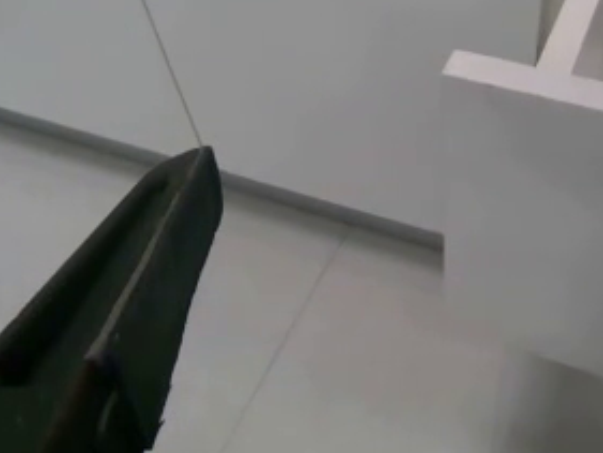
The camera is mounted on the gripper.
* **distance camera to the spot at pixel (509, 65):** 0.284m
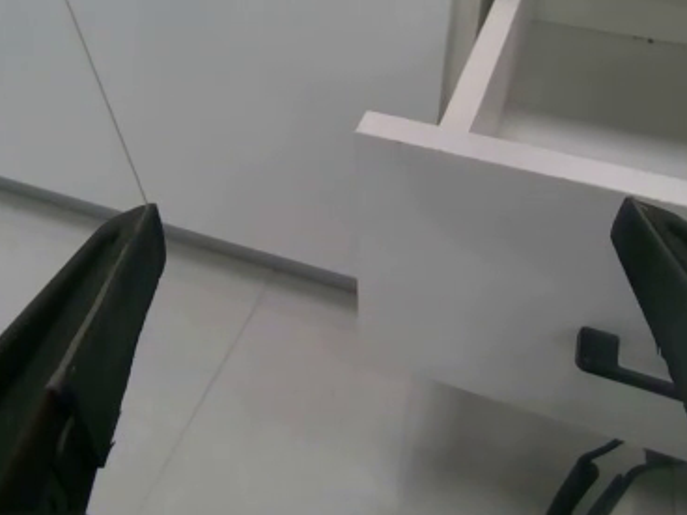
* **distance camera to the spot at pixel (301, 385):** 0.782m
